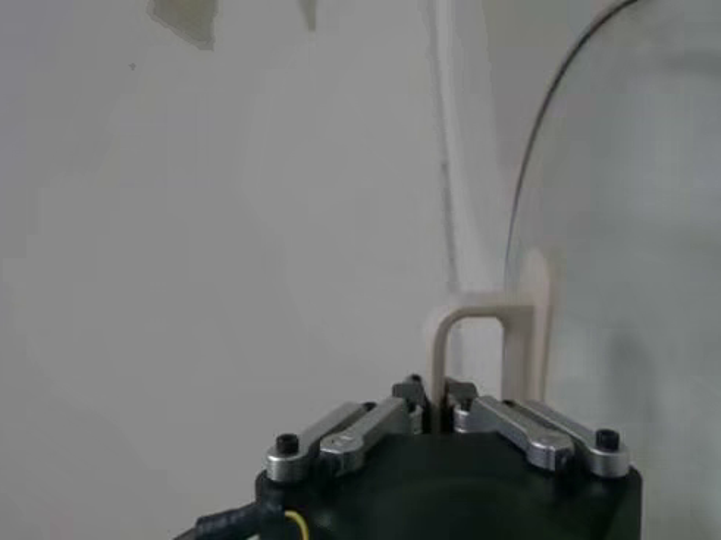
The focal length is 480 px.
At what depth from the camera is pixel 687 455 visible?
0.573ft

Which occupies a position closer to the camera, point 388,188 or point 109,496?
point 388,188

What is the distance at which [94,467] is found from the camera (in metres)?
0.597

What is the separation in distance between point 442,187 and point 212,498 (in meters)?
0.468

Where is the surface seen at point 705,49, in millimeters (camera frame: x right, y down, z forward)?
(111, -71, 144)

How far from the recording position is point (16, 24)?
0.522 m

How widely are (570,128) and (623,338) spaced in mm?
109

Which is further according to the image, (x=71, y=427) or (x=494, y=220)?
(x=71, y=427)

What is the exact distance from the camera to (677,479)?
0.182 m

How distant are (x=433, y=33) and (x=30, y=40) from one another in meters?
0.415

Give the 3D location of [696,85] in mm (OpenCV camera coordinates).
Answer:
(112, -61, 149)

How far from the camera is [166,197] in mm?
550

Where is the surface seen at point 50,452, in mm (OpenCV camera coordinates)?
(-359, 213, 593)

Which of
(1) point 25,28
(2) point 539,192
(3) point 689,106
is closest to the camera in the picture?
(3) point 689,106

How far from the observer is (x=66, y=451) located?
59.3cm

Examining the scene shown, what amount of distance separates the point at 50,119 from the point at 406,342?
1.487 feet

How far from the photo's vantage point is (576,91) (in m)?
0.229

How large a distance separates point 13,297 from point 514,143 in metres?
0.555

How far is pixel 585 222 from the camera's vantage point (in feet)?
0.770

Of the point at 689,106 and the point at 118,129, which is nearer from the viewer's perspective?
the point at 689,106

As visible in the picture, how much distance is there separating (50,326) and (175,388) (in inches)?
5.93

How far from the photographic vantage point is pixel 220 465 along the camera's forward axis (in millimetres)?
598

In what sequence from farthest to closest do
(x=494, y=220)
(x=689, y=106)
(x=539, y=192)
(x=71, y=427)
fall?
1. (x=71, y=427)
2. (x=494, y=220)
3. (x=539, y=192)
4. (x=689, y=106)
